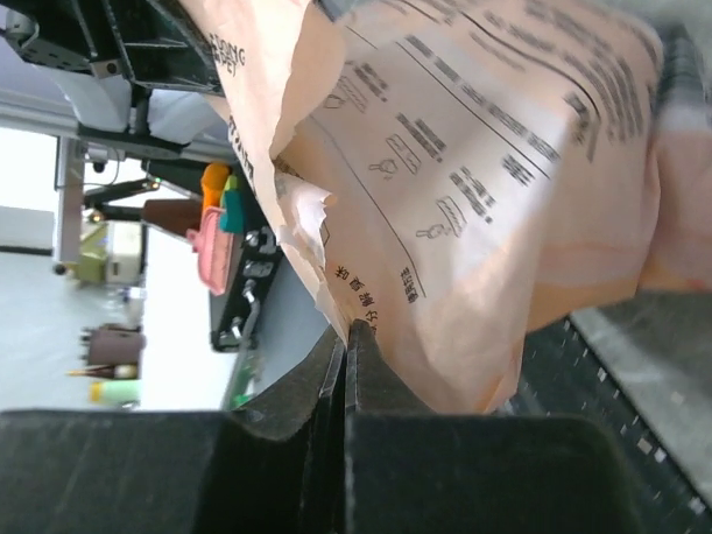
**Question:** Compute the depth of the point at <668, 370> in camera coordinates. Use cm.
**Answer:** Around 19.1 cm.

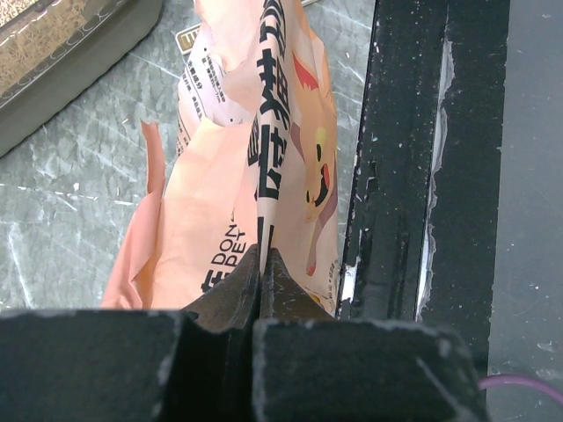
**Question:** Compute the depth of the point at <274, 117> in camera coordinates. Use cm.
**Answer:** Around 12.4 cm.

